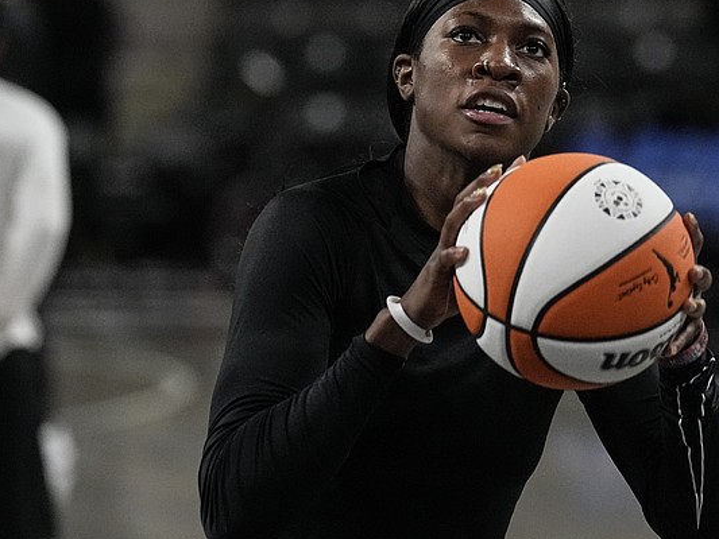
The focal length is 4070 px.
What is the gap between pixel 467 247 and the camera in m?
4.60

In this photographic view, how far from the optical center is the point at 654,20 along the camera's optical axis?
99.1 feet

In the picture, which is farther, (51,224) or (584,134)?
(584,134)

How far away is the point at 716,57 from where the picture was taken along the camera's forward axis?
2877cm

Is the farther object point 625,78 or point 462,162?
point 625,78

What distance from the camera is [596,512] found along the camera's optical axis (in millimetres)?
15274

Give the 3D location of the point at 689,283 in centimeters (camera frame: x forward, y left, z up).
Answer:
(480, -39, -2)

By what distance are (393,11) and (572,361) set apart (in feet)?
86.8

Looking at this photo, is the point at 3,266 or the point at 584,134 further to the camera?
the point at 584,134

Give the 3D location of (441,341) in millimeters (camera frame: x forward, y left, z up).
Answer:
(5191, -105, -92)

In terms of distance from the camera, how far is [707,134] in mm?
24285

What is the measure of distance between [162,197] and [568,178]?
25429 mm

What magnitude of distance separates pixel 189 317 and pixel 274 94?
4.12 m

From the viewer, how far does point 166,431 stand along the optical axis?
60.9ft

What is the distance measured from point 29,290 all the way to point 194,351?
14.4m

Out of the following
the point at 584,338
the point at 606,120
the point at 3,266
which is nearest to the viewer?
the point at 584,338

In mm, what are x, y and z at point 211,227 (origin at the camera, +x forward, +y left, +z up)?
(30602, 1117, 320)

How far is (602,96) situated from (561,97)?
23685 mm

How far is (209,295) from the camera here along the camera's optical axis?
2937 cm

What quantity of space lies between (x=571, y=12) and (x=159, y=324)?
20984mm

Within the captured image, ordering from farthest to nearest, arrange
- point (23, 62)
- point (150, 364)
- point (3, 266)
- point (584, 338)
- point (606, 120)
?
point (606, 120), point (150, 364), point (23, 62), point (3, 266), point (584, 338)

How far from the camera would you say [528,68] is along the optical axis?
510 centimetres

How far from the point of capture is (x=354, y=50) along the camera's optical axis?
101 feet
